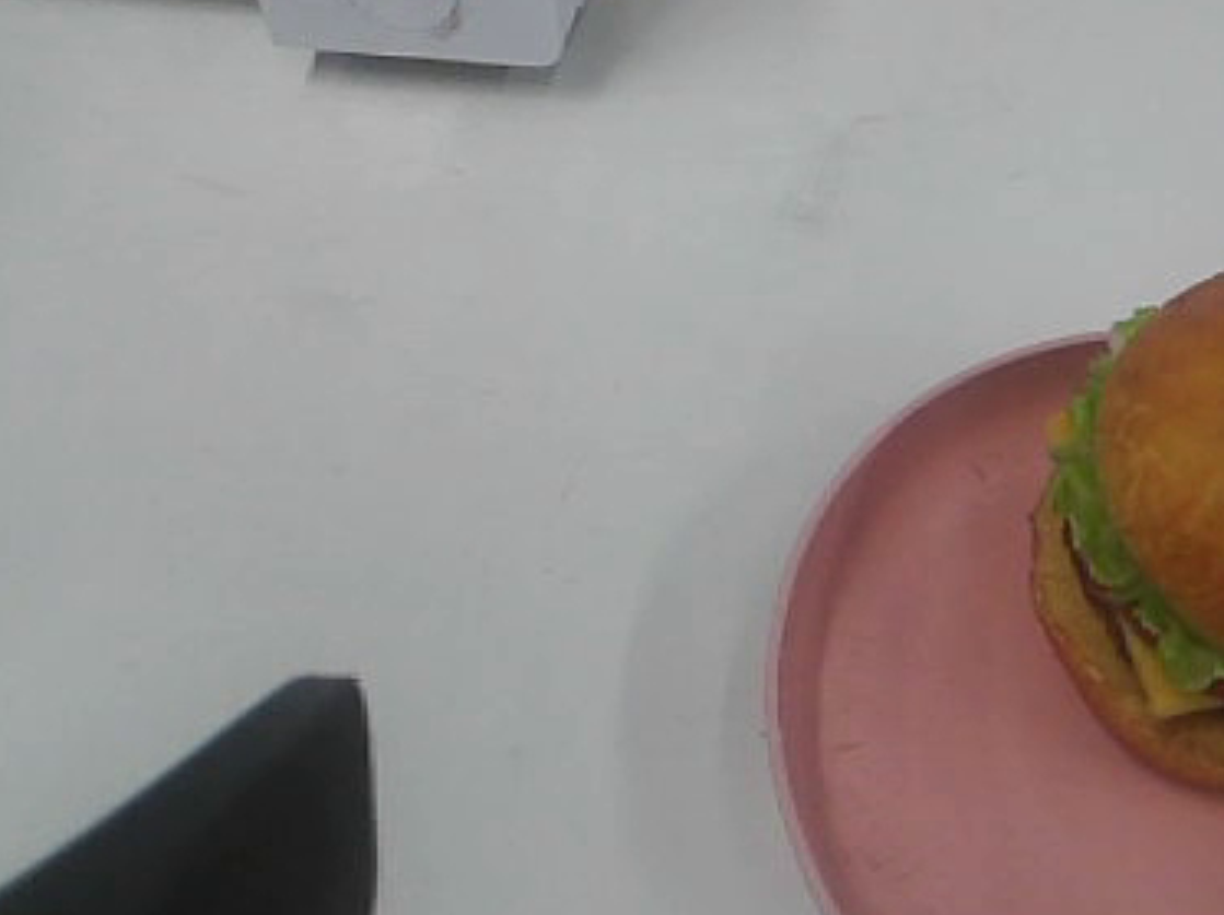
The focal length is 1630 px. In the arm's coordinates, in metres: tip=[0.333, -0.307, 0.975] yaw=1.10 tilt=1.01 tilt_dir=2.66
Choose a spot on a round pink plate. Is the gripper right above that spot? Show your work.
Round pink plate: pixel (949, 854)
Spot straight below the gripper: below the image
Offset right in the image ≈ 0.032 m
Offset up in the image ≈ 0.085 m
Image right, in the arm's axes = (cos(yaw), sin(yaw)) = (cos(1.10), sin(1.10)) = (0.454, 0.891)
Image up, in the arm's axes = (-sin(yaw), cos(yaw)) = (-0.891, 0.454)
Move = offset right · image right + offset up · image up = 0.032 · (0.454, 0.891) + 0.085 · (-0.891, 0.454) = (-0.061, 0.067) m
Goal = tip + move = (0.333, -0.307) + (-0.061, 0.067) = (0.272, -0.240) m
Length of the move = √((-0.061)² + 0.067²) = 0.091 m
Lined up (within 0.02 m)? 0.091 ≥ 0.02, so no
